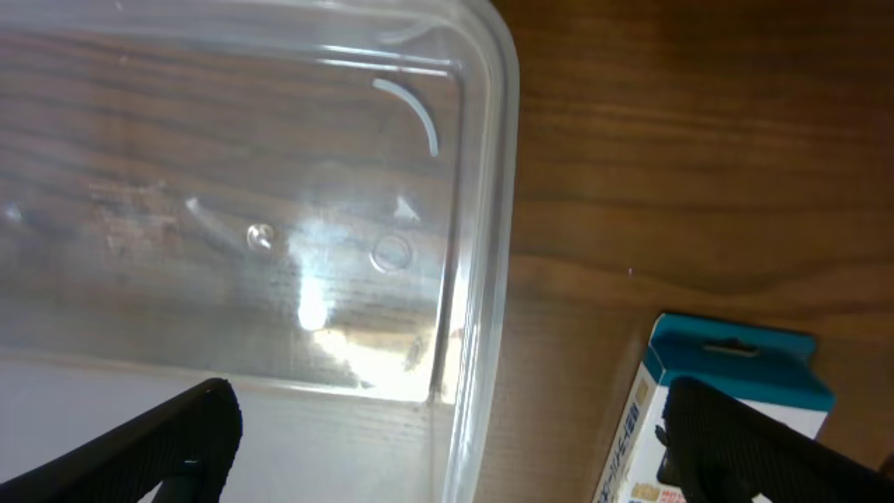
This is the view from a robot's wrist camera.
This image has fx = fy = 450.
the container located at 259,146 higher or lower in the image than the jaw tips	higher
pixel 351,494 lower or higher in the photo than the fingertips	lower
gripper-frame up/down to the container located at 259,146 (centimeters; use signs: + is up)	3
